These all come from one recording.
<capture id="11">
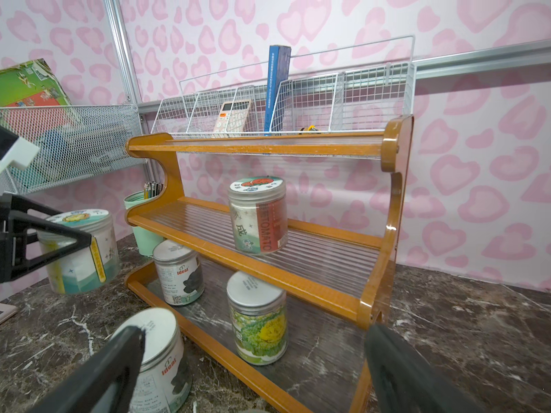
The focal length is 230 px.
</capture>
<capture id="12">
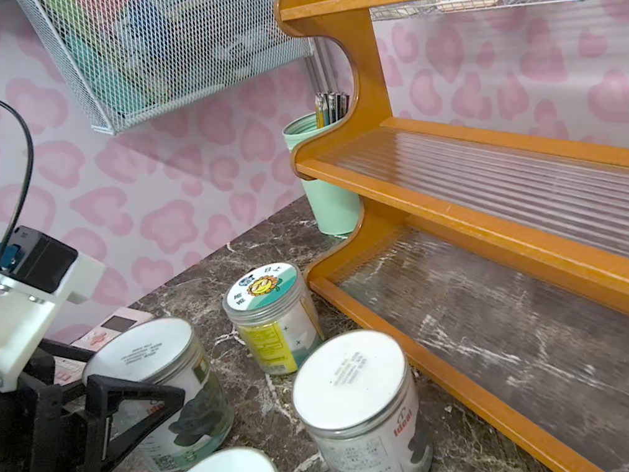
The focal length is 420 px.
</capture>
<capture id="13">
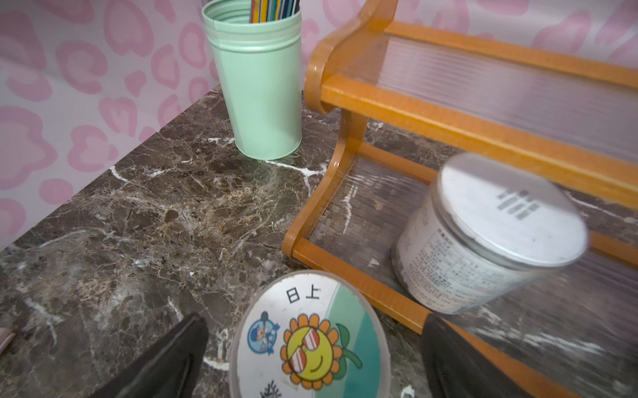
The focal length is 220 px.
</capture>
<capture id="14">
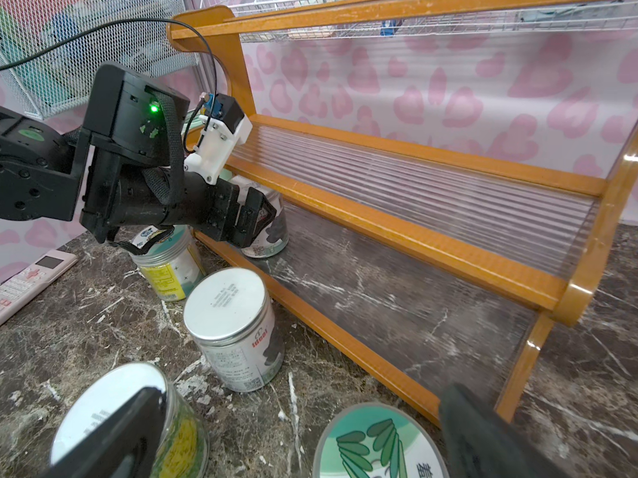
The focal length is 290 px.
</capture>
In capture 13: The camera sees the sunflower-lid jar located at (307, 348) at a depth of 11.6 cm.
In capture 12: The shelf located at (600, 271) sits 20.2 cm from the camera.
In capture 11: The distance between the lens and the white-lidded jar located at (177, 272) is 41.2 cm.
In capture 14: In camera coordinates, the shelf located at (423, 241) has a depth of 22.7 cm.
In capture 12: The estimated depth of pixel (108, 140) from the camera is 74.6 cm.
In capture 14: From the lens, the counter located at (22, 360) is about 37.5 cm away.
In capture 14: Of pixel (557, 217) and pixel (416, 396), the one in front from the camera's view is pixel (557, 217).
